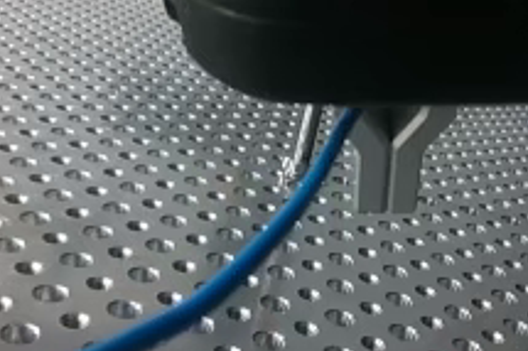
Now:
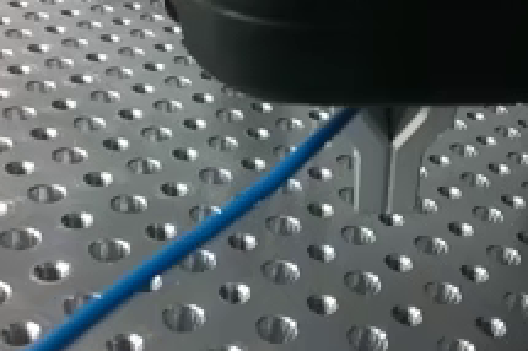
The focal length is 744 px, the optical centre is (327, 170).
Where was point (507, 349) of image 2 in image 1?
out of view
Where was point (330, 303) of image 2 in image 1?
out of view
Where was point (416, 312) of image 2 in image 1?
out of view
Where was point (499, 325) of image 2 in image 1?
out of view
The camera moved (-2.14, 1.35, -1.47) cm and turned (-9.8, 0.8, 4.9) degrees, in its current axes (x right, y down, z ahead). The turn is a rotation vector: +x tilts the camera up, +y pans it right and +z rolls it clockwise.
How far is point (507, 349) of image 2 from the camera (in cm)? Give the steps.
In image 1: out of view, so can't triangulate
Depth ≈ 16.9 cm
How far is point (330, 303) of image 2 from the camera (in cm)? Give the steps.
In image 1: out of view, so can't triangulate
Depth ≈ 17.3 cm
